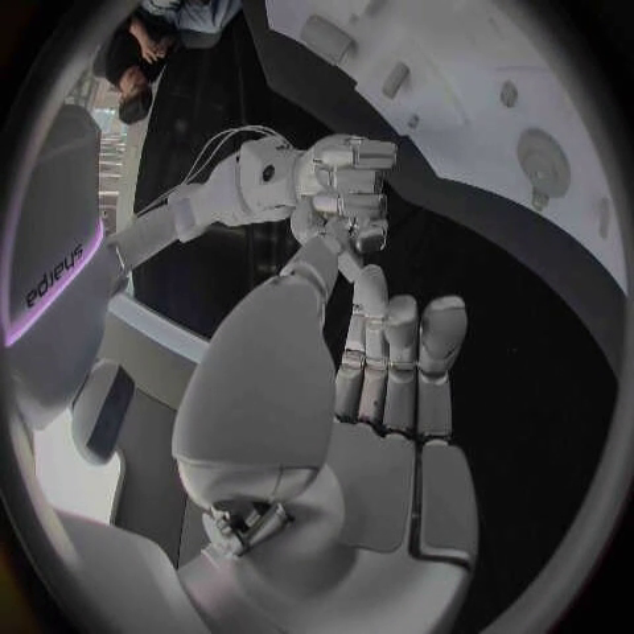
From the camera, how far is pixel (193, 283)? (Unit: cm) About 139.6 cm.
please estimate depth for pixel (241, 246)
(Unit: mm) I'd estimate 1296 mm.
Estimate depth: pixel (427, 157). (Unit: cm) About 25.7 cm.
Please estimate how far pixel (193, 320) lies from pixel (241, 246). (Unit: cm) Looks like 88.6 cm.
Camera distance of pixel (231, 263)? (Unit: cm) I'd estimate 135.6 cm.
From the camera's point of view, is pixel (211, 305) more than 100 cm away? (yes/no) yes
